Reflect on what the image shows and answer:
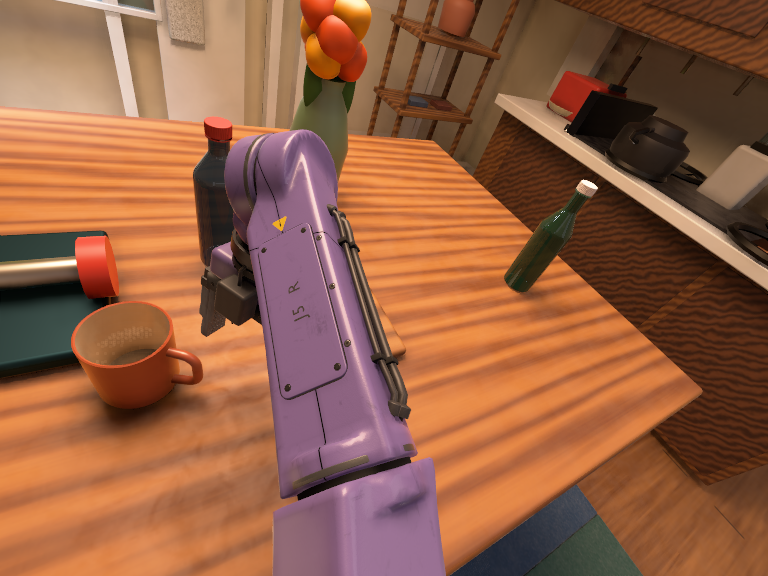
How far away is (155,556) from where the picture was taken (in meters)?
0.338

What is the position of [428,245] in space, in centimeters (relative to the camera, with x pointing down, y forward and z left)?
(-10.0, 83.7, -10.5)

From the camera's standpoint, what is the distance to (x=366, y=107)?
104.04 inches

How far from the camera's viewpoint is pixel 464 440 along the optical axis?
51.1cm

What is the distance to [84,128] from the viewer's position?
2.571 ft

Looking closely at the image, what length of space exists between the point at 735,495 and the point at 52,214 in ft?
9.198

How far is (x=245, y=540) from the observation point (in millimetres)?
364

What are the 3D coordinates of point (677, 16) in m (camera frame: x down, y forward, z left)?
(-1.242, 1.627, -1.343)

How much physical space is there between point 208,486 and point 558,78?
10.303 feet

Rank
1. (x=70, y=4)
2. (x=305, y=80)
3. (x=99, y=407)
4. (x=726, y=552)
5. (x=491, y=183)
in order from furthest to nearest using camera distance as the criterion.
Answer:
(x=491, y=183)
(x=70, y=4)
(x=726, y=552)
(x=305, y=80)
(x=99, y=407)

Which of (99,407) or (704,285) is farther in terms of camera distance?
(704,285)

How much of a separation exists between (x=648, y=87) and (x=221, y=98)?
2.673m

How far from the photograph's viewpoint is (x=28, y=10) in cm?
168.8

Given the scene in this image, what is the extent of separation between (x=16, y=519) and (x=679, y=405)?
98.4 centimetres

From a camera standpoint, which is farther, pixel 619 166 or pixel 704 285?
pixel 619 166

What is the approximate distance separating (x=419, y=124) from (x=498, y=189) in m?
0.981

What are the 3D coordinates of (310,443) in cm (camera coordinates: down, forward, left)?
(7.9, 18.0, 3.7)

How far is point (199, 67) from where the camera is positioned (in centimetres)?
201.6

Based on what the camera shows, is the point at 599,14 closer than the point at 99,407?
No

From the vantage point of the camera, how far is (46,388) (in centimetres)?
41.0

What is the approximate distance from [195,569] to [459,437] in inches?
13.41

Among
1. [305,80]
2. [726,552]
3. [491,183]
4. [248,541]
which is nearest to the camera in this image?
[248,541]

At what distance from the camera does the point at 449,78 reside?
235.0 cm
